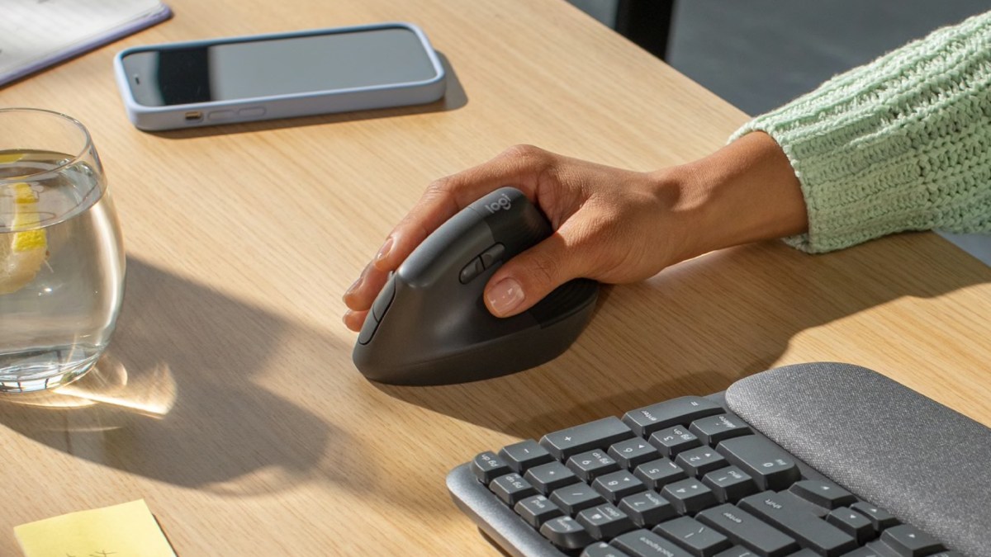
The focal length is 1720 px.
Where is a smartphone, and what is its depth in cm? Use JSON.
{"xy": [277, 77], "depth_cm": 79.4}
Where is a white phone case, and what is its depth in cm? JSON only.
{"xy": [281, 102], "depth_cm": 77.6}
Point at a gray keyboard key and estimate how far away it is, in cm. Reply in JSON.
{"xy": [670, 414], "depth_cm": 60.2}
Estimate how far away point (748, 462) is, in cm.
58.4
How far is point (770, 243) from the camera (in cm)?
73.9
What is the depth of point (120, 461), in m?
0.591
